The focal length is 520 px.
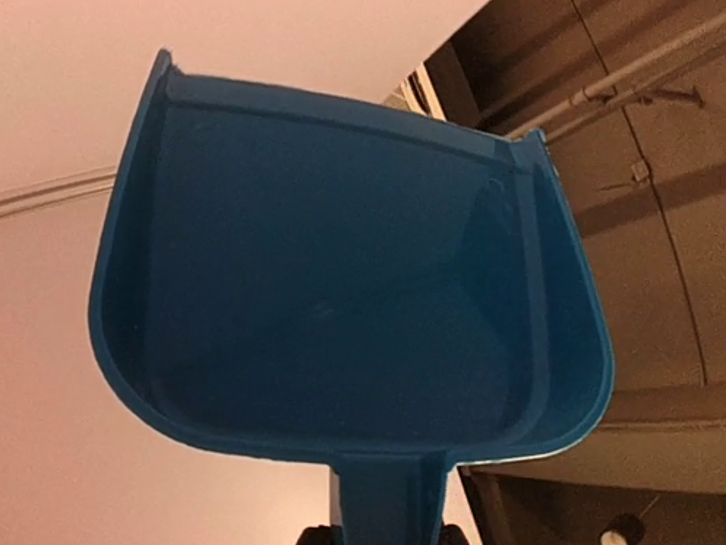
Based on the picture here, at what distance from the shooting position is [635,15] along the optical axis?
2011 millimetres

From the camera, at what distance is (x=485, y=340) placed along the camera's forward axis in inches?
5.04

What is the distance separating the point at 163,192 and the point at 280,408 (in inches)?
2.41

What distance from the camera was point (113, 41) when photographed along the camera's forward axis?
416 mm

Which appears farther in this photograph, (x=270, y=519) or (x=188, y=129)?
(x=270, y=519)

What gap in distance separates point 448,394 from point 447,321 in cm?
1.9

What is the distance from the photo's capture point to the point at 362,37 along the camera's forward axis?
1.979 feet

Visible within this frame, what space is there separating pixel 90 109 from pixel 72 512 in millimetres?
536

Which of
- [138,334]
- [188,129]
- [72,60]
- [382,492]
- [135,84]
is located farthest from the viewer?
[135,84]

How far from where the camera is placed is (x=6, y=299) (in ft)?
2.05

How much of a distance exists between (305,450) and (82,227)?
748 millimetres

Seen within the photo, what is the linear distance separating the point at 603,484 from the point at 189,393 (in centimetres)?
268.8

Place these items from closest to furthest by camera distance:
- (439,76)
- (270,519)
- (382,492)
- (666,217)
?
(382,492), (270,519), (666,217), (439,76)

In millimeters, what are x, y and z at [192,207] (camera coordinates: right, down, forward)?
(-42, -16, 124)

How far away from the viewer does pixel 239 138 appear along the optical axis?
136 millimetres

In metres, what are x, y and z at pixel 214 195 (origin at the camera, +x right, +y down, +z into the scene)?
(-0.038, -0.020, 0.127)

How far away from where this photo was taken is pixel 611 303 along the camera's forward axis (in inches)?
98.91

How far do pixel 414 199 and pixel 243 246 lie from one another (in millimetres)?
49

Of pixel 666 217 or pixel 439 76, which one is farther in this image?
pixel 439 76

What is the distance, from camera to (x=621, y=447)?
7.003 feet

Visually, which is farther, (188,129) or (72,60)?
(72,60)

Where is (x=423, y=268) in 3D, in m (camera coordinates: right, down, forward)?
(0.016, -0.001, 0.133)

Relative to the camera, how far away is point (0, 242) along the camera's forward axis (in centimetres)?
63.5
